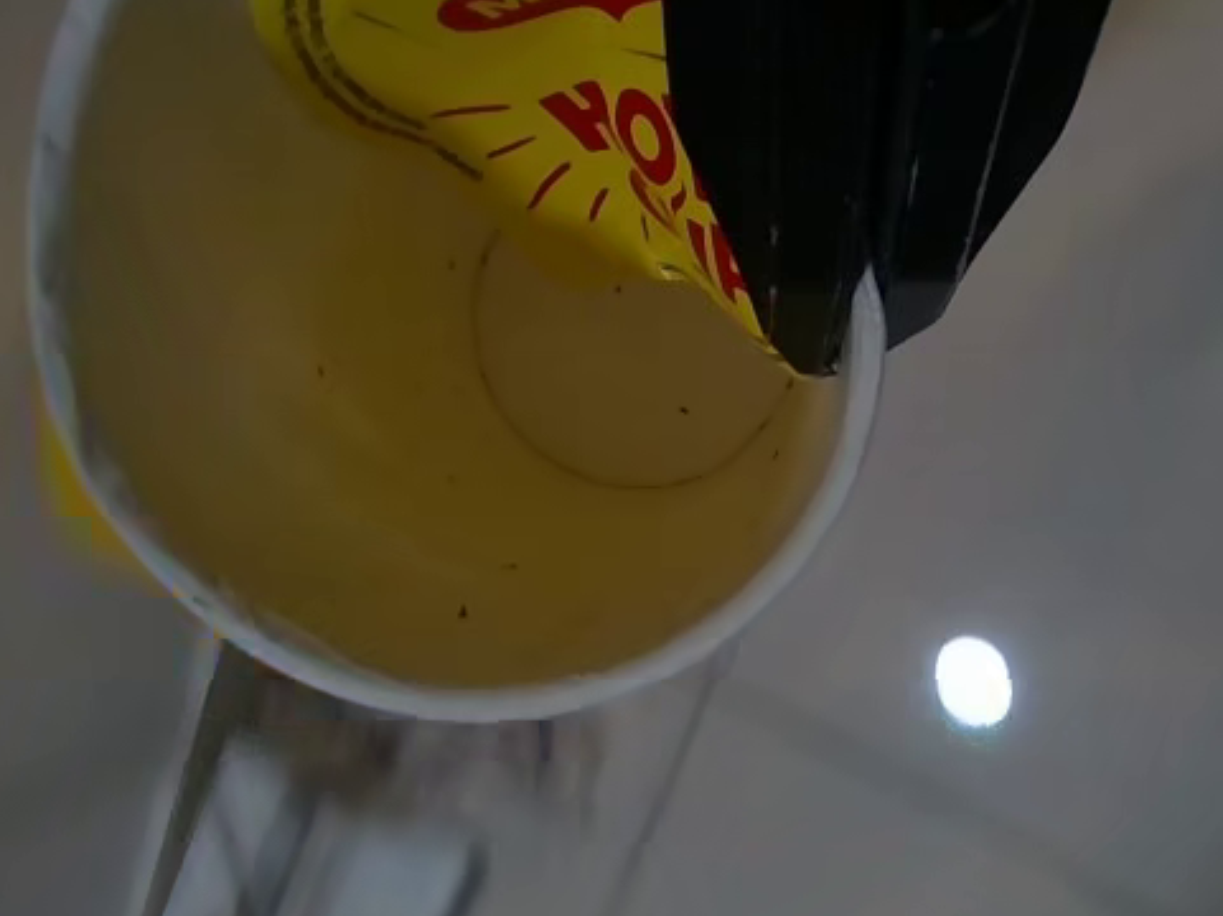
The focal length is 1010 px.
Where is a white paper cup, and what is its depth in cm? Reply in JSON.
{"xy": [321, 367], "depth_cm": 14.4}
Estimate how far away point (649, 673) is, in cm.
10.2
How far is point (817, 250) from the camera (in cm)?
8.1
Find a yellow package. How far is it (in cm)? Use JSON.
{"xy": [469, 6], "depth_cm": 11.1}
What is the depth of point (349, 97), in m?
0.125
